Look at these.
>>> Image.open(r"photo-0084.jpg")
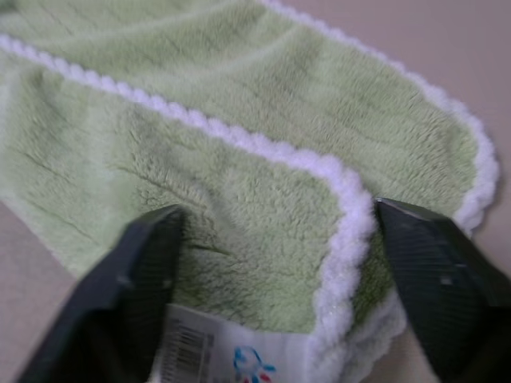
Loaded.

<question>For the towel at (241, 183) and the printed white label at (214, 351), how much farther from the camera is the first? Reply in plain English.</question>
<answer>2.2 centimeters, approximately.</answer>
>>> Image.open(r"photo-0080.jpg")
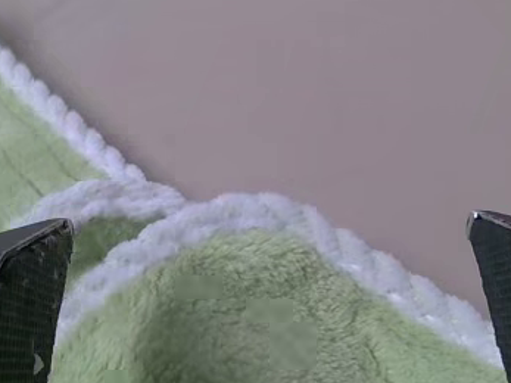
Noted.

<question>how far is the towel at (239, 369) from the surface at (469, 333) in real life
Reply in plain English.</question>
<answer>About 4.9 centimeters apart.</answer>
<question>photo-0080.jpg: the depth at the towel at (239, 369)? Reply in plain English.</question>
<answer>Looks like 11.2 centimeters.</answer>
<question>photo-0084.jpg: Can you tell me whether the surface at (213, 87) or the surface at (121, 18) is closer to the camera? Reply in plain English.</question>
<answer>Closer: the surface at (213, 87)</answer>
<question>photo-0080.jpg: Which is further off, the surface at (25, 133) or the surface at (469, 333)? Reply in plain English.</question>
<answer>The surface at (25, 133) lies farther out.</answer>
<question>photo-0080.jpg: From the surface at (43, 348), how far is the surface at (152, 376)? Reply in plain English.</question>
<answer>My estimate is 3.0 centimeters.</answer>
